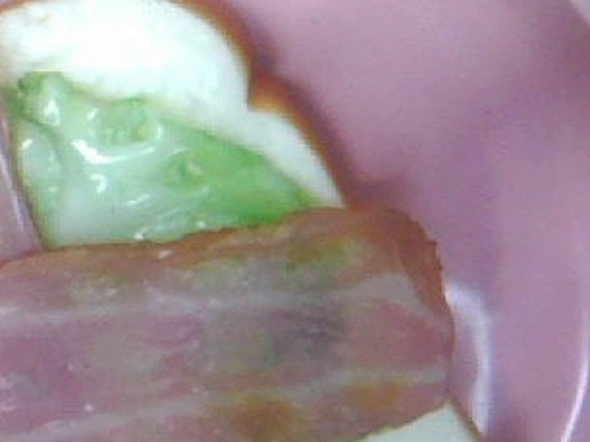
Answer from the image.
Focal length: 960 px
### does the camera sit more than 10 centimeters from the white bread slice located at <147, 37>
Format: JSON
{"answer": true}

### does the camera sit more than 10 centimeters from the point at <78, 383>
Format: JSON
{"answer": true}

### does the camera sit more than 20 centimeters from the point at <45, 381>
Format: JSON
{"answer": false}

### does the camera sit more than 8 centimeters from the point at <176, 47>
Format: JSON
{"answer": true}

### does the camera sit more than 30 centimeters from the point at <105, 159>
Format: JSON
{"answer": false}

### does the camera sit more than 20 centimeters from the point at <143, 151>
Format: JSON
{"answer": false}

